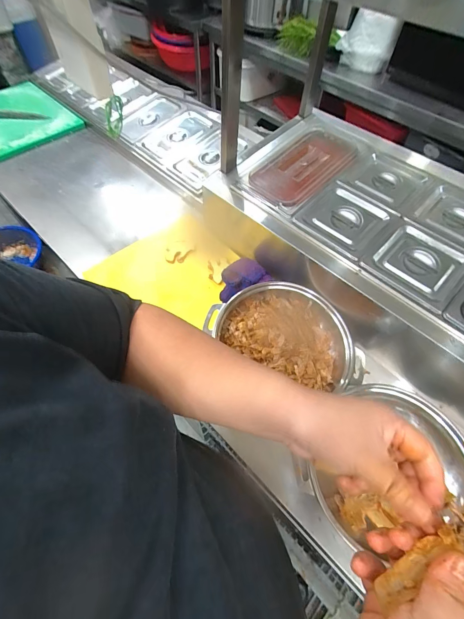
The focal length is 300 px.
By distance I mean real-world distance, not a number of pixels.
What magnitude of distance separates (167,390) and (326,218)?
1.774ft

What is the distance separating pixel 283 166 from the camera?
0.778 metres

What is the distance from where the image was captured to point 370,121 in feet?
5.487

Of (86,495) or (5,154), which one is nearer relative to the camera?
(86,495)

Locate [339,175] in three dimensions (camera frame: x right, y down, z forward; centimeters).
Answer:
(27.1, -33.8, 75.3)

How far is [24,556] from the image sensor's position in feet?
0.431

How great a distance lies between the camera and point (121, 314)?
325 millimetres

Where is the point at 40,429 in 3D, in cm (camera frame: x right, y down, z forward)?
(-10.3, 6.4, 16.0)

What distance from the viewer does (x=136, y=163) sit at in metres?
1.119

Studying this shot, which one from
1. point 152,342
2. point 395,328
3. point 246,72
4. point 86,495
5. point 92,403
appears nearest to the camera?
point 86,495

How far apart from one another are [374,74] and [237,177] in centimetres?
161.7

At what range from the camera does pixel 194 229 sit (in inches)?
32.69

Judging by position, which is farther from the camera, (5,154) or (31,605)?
(5,154)

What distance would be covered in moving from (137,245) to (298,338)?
511 millimetres

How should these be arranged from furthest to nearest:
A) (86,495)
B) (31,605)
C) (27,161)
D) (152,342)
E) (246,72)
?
(246,72), (27,161), (152,342), (86,495), (31,605)

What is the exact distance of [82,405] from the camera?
183 millimetres

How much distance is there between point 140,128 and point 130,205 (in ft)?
1.086

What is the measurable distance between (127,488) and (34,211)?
1.046 meters

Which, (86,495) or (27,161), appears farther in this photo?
(27,161)

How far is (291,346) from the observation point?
60.5 centimetres

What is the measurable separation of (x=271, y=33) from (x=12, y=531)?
2745 mm

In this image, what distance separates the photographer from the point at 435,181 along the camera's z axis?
72.8 centimetres

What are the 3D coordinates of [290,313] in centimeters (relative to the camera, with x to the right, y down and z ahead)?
(13.6, 1.0, 69.5)
